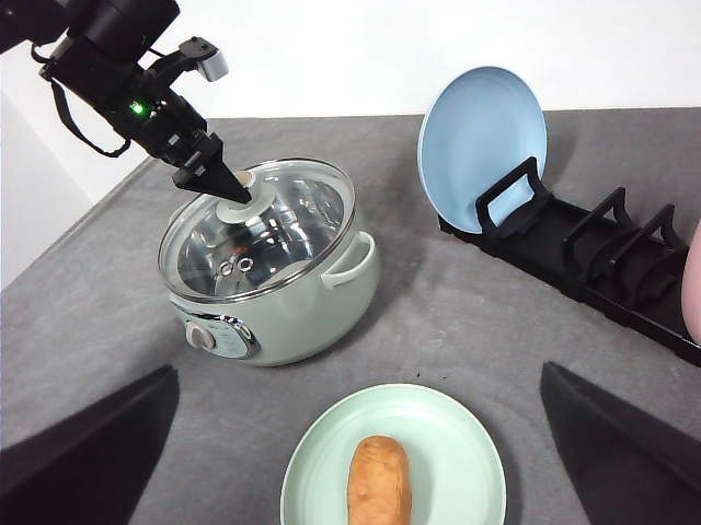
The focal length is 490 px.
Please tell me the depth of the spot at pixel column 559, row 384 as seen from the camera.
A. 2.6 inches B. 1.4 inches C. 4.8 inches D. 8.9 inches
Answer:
C
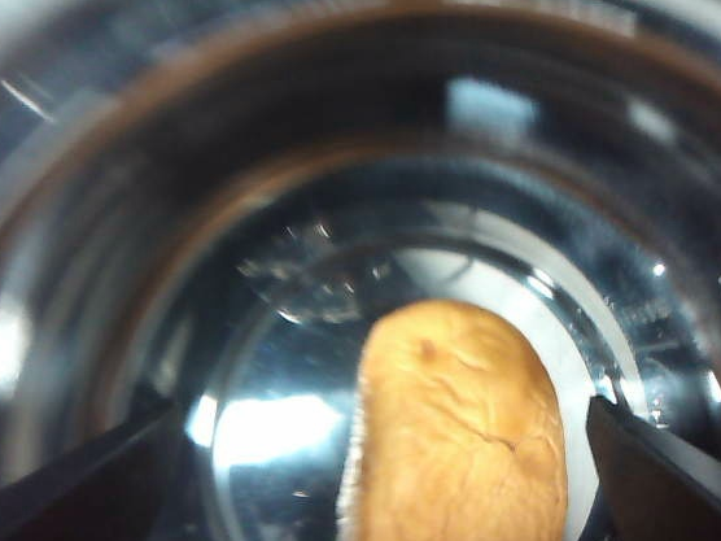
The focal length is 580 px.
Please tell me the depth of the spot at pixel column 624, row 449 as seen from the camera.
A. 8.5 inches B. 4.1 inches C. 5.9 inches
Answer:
B
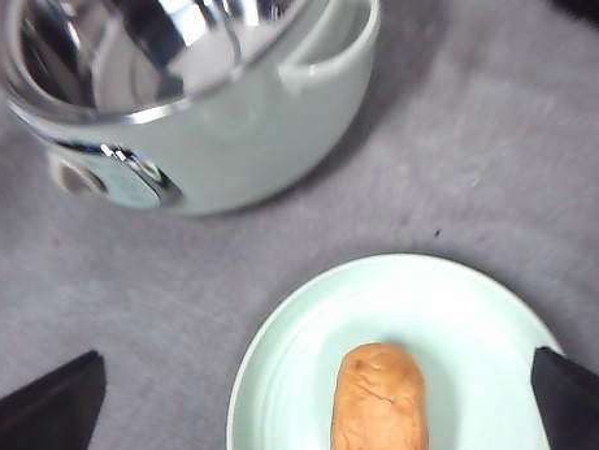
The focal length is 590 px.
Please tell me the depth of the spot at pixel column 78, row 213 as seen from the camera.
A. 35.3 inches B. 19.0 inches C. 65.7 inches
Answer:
B
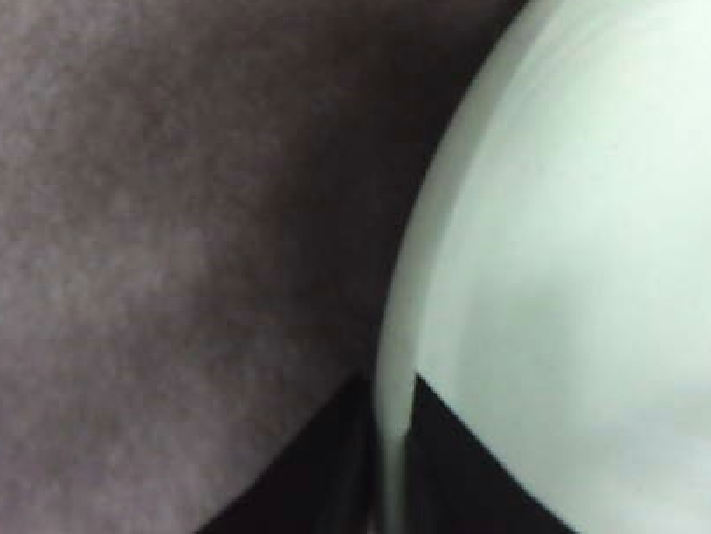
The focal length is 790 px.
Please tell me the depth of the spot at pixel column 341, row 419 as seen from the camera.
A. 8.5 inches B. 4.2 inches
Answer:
B
